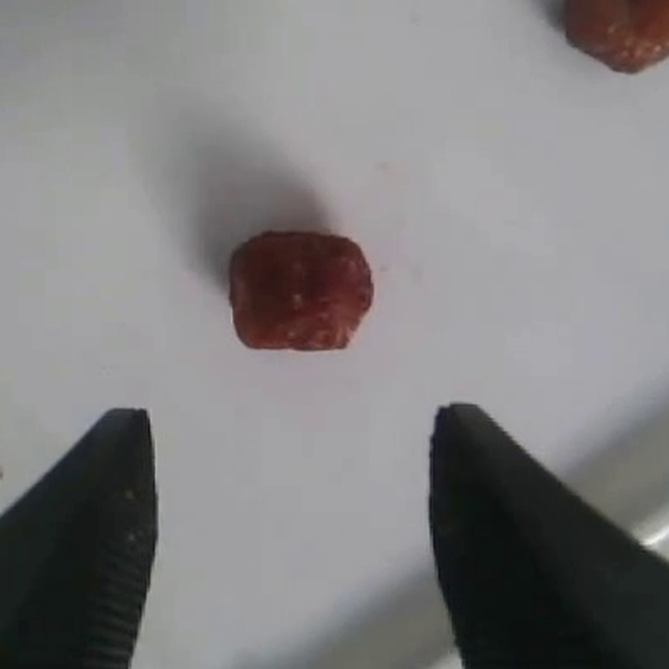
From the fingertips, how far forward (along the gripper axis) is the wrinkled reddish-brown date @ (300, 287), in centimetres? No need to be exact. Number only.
4

